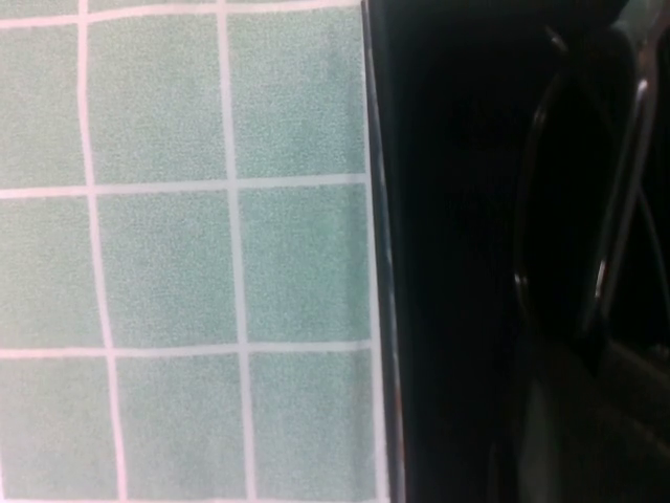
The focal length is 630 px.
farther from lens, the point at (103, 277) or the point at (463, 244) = point at (103, 277)
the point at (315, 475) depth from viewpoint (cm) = 20.5
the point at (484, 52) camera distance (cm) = 17.0
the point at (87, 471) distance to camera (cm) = 21.3
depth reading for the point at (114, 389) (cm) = 20.9
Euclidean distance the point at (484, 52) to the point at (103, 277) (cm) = 13.4
